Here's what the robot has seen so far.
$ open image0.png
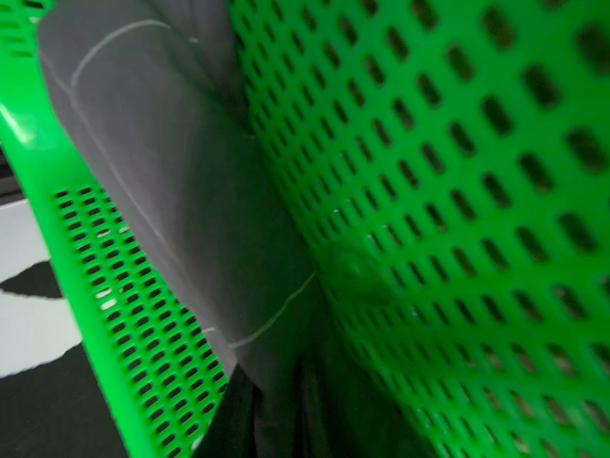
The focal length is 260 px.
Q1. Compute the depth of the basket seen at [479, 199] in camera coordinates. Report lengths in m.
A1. 0.054m

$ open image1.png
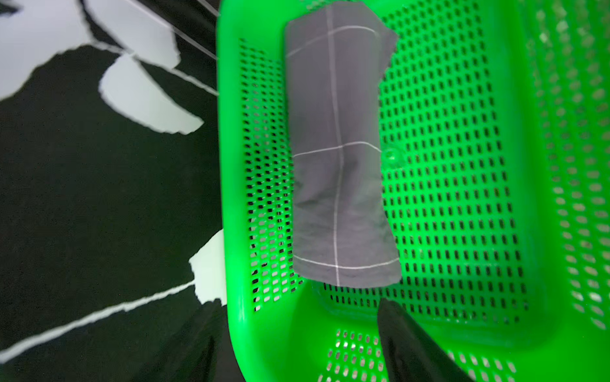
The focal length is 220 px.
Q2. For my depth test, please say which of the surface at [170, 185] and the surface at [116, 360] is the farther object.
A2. the surface at [170, 185]

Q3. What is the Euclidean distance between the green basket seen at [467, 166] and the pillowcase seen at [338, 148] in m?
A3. 0.109m

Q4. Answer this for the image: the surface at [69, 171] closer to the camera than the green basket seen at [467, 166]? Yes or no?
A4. yes

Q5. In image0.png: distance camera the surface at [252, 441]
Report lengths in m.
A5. 0.068m

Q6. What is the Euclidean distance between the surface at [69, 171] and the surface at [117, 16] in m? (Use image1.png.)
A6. 0.143m

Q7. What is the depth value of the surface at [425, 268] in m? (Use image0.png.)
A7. 0.067m

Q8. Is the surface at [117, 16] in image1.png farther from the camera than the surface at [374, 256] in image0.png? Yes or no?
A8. yes

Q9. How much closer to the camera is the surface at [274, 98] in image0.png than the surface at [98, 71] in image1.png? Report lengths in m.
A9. 0.100m

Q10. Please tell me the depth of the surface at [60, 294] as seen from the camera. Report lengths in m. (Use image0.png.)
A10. 0.182m

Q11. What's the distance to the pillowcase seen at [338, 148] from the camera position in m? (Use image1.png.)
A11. 0.189m

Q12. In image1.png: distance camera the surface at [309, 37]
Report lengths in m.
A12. 0.203m

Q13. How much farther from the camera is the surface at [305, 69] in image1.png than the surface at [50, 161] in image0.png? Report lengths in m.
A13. 0.070m

